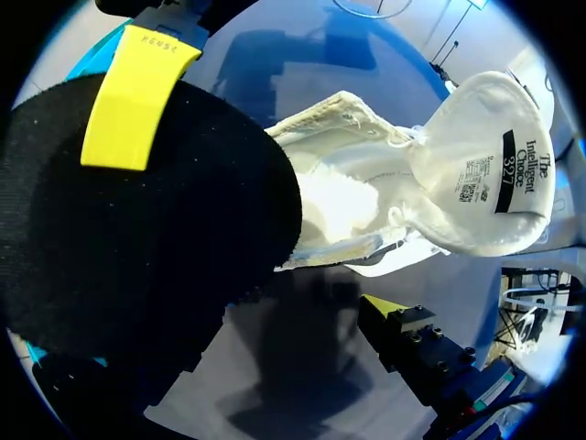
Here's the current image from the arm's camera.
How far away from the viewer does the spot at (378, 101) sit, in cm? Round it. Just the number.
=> 21
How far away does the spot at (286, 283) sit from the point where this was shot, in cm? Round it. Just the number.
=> 17
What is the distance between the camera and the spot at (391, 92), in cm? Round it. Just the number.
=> 22
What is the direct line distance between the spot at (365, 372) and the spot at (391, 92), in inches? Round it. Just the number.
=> 15
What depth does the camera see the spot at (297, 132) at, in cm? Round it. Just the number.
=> 9
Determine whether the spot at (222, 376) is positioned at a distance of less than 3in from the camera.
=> no
